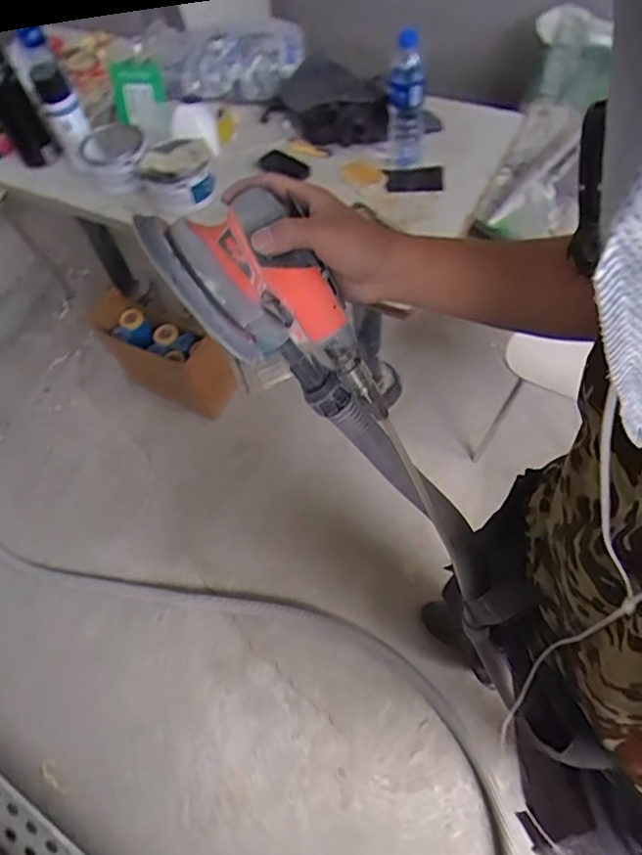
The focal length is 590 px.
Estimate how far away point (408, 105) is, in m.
1.088
